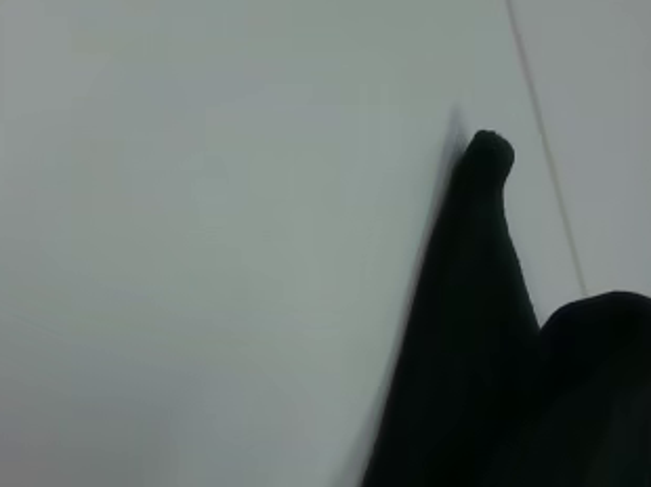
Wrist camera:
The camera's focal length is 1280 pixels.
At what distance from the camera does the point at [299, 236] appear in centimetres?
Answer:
About 22.9 cm
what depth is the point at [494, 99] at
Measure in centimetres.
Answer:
About 36.8 cm
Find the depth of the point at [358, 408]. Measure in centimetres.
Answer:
About 24.4 cm
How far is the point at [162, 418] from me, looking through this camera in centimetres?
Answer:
About 17.7 cm
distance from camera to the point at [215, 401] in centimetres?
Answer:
About 19.1 cm
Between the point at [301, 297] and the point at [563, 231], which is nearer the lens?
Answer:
The point at [301, 297]
